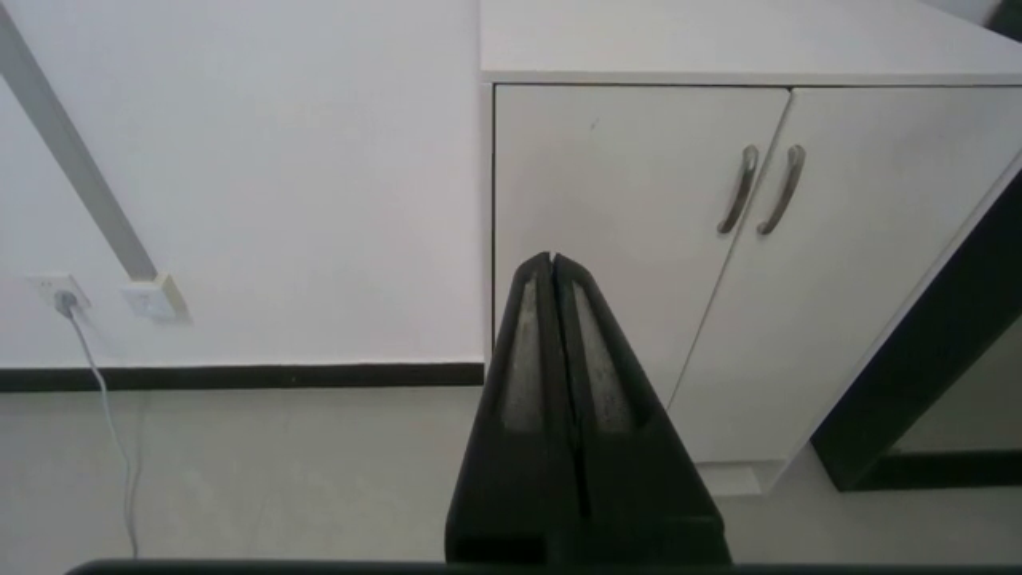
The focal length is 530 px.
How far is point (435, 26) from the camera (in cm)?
59.9
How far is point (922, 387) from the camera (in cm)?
72.0
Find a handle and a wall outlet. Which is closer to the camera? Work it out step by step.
Handle: pixel (796, 152), depth ≈ 42.6 cm
Wall outlet: pixel (154, 297), depth ≈ 82.5 cm
Depths: 42.6 < 82.5
Answer: handle
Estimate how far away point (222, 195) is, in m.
0.733
